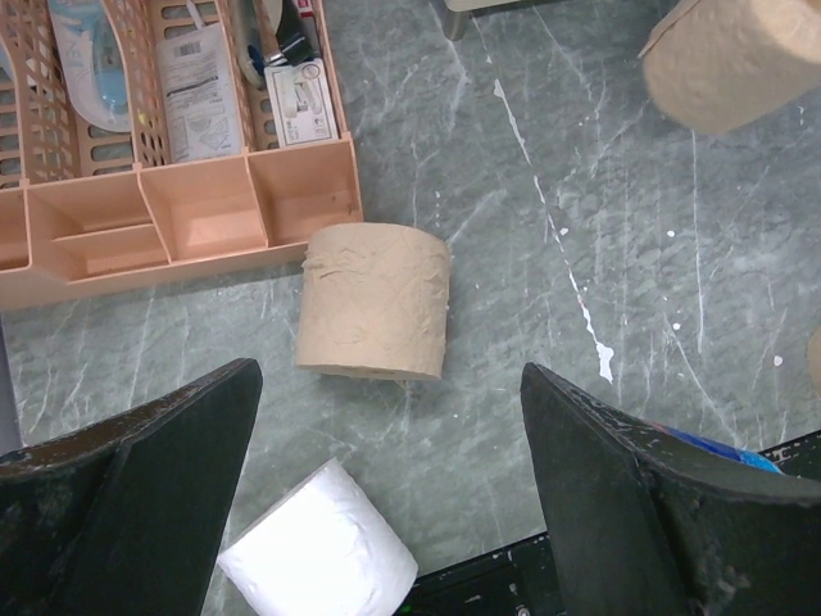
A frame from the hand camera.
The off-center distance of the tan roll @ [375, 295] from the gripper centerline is 2.7 cm left.
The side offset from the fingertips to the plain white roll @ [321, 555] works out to 5.8 cm left.
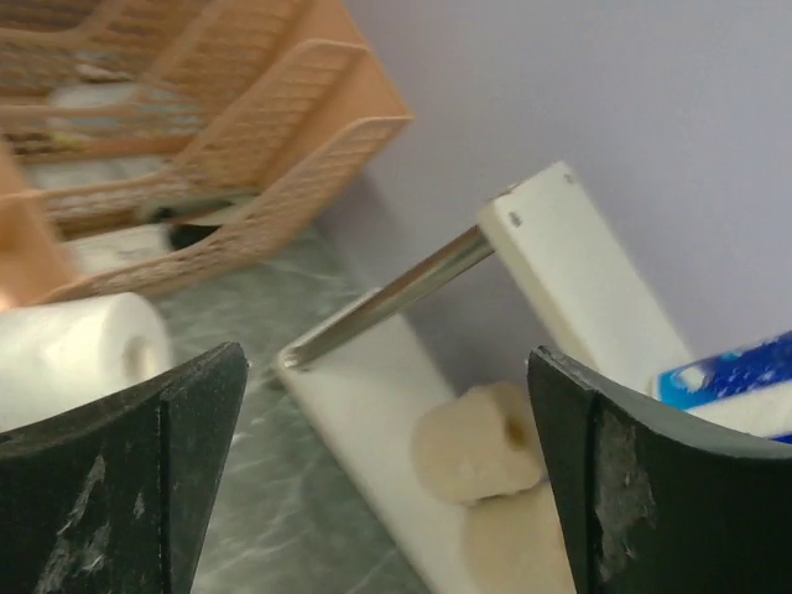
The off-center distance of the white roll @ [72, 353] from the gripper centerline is 21.3 cm left.
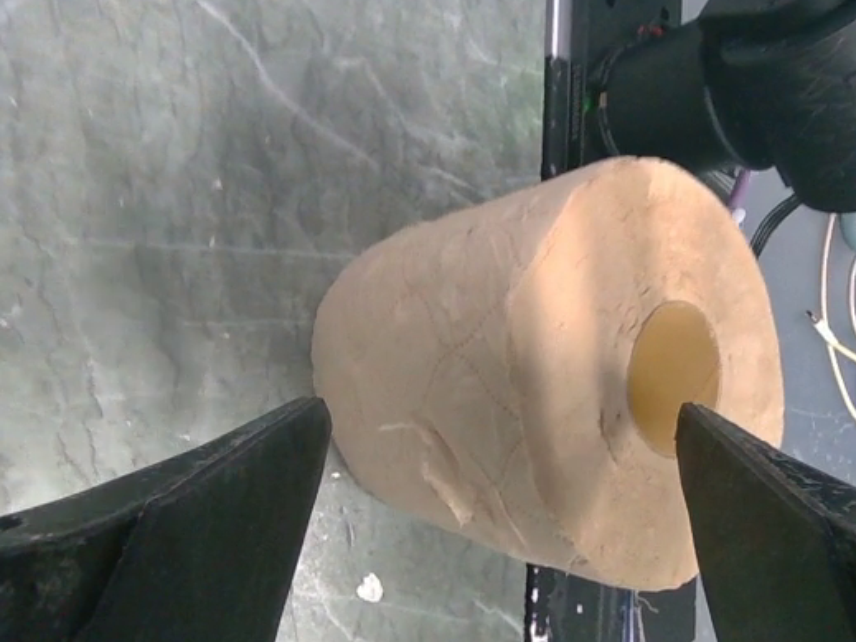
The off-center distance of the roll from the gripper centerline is 0.4 cm left.
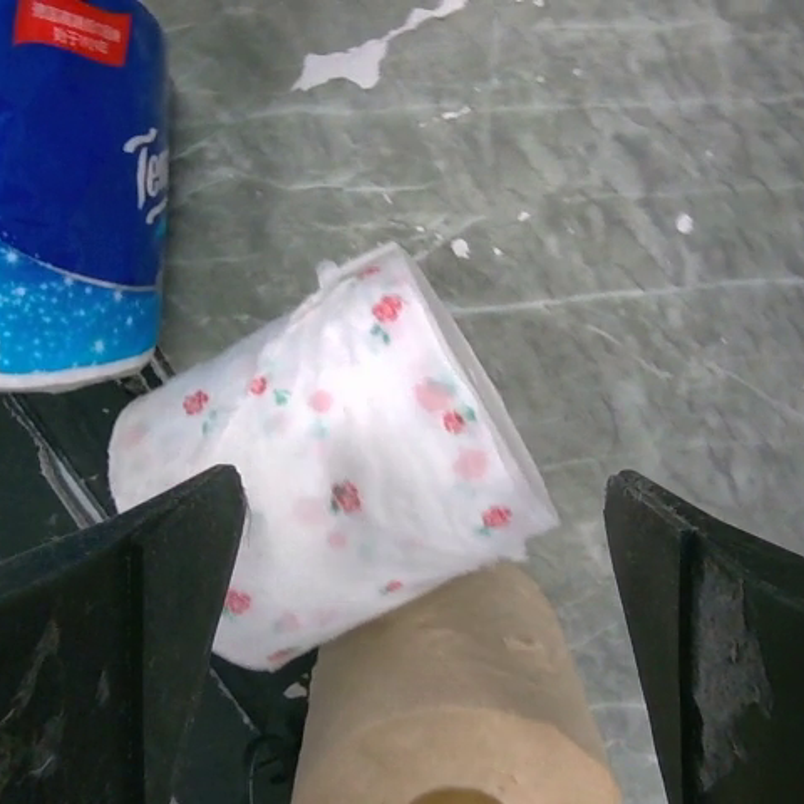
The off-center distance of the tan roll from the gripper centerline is 0.3 cm right.
